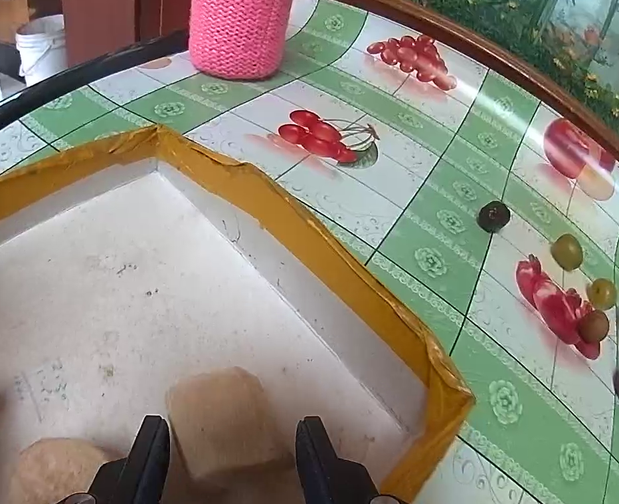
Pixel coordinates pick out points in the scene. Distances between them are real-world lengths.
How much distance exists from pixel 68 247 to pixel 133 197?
0.043 metres

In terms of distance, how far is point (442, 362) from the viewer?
0.407 feet

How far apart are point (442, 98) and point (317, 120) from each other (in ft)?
0.517

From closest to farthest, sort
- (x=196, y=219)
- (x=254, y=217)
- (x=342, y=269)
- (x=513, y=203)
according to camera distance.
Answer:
(x=342, y=269) < (x=254, y=217) < (x=196, y=219) < (x=513, y=203)

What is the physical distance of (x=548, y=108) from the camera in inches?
13.21

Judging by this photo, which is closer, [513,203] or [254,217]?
[254,217]

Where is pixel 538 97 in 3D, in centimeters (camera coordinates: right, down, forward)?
(58.8, -40.3, 86.1)

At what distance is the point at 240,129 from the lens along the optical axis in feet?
0.842

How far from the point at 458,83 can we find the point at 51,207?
1.210 feet

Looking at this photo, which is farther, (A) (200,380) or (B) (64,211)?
(B) (64,211)

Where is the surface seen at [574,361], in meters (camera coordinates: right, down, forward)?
(0.170, 0.057, 0.211)

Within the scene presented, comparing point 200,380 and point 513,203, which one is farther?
point 513,203

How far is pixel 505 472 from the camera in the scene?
151 mm

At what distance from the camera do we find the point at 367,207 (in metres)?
0.234

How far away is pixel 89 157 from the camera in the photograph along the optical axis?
0.167m

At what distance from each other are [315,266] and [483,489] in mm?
119

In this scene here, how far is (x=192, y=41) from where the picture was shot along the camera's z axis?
0.289 meters

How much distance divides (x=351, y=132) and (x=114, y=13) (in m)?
1.251

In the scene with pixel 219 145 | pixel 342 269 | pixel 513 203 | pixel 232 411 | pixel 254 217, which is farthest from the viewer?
pixel 513 203

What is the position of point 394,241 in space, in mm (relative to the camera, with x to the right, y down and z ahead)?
(47, -6, 222)

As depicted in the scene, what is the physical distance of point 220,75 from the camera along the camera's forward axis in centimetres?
29.8

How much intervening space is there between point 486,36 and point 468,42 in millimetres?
83

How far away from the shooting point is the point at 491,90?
356mm
